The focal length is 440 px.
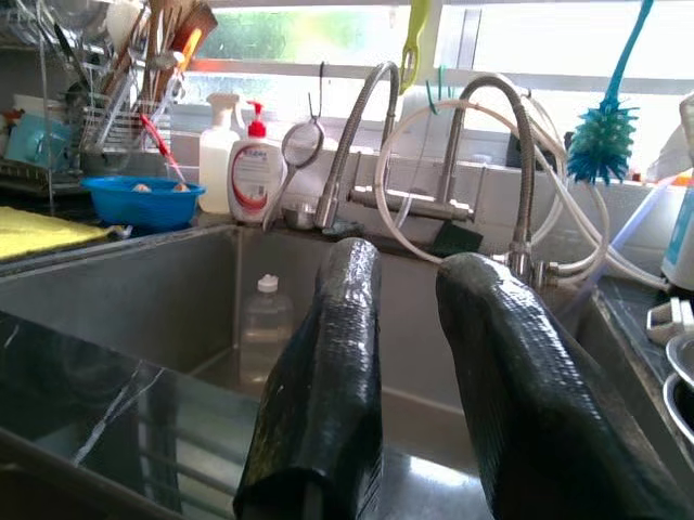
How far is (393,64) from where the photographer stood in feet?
1.746

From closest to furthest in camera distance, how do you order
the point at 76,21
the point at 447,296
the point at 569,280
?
the point at 447,296
the point at 569,280
the point at 76,21

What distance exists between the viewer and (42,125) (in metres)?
0.657

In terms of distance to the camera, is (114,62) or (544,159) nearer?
(544,159)

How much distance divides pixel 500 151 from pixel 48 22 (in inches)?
26.07

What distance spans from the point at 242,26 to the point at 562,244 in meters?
0.654

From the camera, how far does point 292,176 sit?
2.254 feet

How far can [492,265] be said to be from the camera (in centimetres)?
8.5

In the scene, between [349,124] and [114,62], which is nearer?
[349,124]

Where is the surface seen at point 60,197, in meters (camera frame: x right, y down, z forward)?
(-0.459, -0.086, 0.687)

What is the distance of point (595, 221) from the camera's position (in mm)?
530

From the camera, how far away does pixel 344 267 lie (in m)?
0.089

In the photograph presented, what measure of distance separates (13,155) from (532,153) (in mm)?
729

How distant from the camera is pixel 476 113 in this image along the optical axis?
2.107 ft

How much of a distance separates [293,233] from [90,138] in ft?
1.086

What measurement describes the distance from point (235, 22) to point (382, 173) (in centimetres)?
43.6

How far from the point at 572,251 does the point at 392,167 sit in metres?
0.268

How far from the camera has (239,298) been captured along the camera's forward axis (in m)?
0.713

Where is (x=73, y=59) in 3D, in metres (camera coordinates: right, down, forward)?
(-0.393, -0.274, 0.616)

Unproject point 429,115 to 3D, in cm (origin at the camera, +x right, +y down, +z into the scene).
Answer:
(10.8, -18.6, 59.5)

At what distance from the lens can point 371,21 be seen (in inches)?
27.60

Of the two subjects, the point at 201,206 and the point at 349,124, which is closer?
the point at 349,124

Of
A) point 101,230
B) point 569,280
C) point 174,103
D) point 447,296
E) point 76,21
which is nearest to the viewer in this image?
point 447,296
